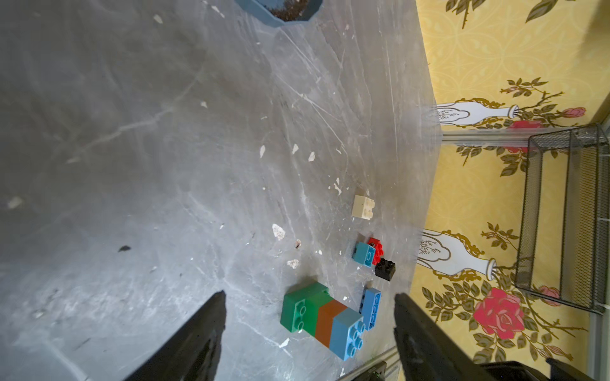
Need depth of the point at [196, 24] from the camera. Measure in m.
0.145
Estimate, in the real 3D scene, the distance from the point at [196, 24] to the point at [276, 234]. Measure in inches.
6.9
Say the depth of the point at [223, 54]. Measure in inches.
6.3
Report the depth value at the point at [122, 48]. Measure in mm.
119
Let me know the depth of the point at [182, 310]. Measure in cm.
16.0
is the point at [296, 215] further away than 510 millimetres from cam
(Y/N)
N
